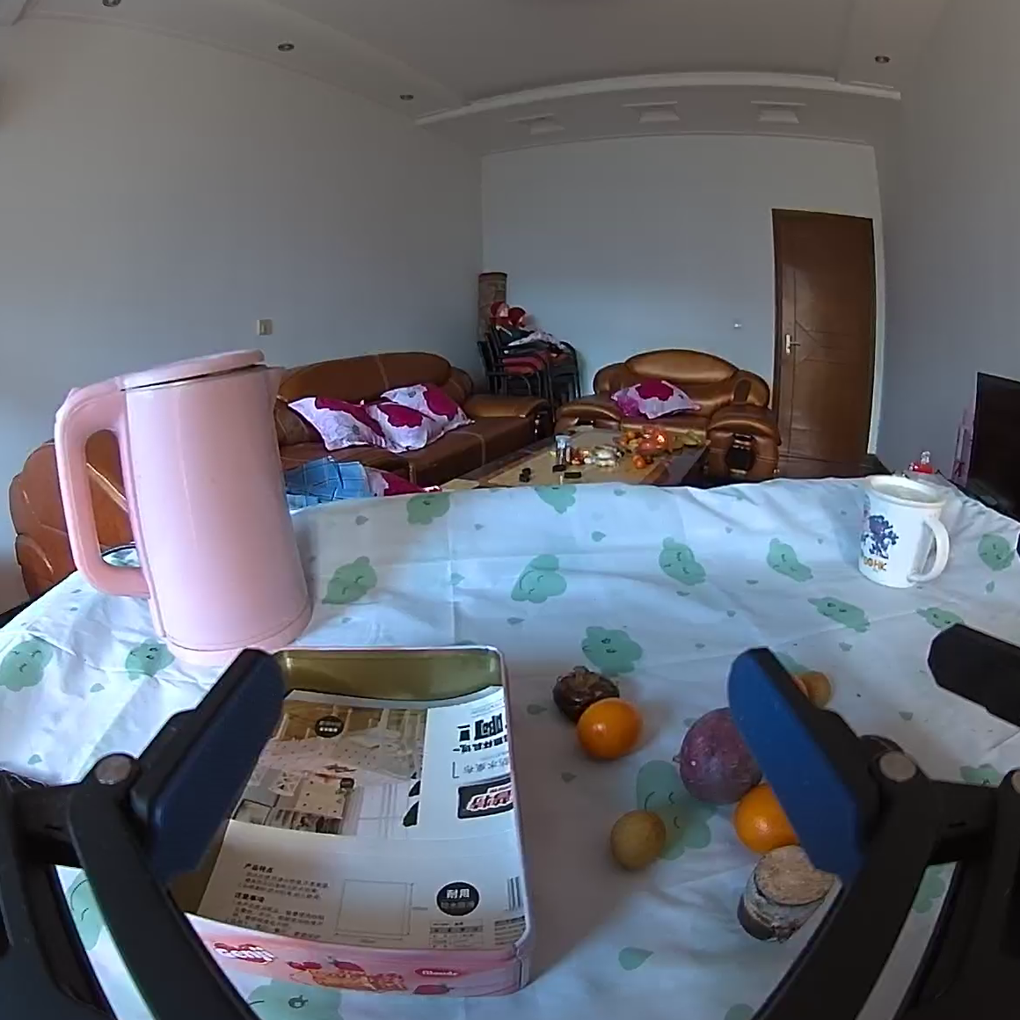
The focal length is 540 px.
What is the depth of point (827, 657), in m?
0.343
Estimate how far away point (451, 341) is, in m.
4.326
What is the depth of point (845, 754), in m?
0.067
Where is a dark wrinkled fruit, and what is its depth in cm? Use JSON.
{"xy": [579, 689], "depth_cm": 31.2}
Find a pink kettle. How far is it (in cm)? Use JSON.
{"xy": [218, 574], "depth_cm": 35.5}
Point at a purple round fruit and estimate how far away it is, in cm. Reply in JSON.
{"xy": [717, 761], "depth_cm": 22.1}
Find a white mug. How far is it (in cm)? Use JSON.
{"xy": [902, 527], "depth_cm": 41.6}
